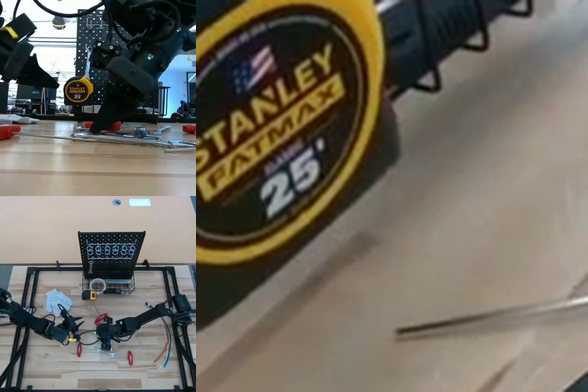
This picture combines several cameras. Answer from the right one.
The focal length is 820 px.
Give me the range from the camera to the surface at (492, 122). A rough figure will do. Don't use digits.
Fourteen inches.

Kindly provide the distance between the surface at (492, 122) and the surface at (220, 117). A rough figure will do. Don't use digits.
Seven inches.

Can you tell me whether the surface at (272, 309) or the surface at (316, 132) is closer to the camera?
The surface at (316, 132).

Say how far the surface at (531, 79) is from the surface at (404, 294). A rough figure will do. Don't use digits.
Five inches.

